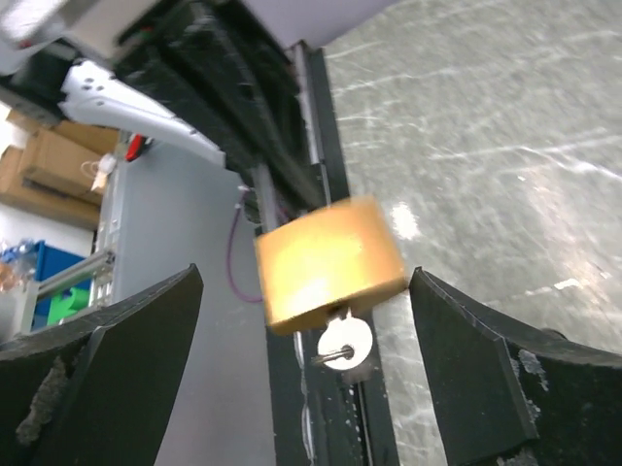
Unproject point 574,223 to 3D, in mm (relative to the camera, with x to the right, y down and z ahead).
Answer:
(259, -7, 381)

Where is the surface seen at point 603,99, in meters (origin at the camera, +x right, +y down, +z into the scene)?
(0.306, -0.141, 0.405)

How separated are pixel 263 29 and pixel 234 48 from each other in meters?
0.04

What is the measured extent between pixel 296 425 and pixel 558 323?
31.0cm

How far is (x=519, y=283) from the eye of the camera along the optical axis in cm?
38.9

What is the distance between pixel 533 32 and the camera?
47.3cm

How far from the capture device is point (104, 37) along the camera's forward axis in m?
0.18

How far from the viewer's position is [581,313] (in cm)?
35.3

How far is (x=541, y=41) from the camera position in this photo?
1.522 feet

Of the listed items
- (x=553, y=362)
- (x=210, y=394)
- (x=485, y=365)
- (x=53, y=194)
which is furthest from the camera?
(x=53, y=194)

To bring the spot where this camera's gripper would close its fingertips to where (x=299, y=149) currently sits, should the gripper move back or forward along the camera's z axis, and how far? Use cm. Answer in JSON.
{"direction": "forward", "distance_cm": 10.0}

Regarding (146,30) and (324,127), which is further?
(324,127)

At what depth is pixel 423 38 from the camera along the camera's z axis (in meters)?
0.56

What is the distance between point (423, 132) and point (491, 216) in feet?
0.50

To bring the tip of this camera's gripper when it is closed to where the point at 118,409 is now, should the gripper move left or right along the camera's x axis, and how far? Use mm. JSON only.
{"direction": "left", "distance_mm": 42}

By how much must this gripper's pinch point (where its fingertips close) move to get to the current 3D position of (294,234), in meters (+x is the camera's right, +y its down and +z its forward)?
(-0.004, -0.017, 0.015)

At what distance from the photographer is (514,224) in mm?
411

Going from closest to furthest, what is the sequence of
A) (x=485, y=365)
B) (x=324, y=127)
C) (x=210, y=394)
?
(x=485, y=365) < (x=210, y=394) < (x=324, y=127)

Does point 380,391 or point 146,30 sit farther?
point 380,391

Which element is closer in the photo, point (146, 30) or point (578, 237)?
point (146, 30)

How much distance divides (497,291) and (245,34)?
34.1 cm

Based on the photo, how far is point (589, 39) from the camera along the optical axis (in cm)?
43.4

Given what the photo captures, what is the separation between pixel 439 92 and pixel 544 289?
0.29m

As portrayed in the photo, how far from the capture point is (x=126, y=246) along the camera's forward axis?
79.2 centimetres

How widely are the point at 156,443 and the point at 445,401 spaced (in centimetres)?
8.4

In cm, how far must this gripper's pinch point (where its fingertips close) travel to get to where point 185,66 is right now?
12.5

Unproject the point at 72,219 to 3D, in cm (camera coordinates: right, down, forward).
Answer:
(-145.5, -6.5, 224.7)
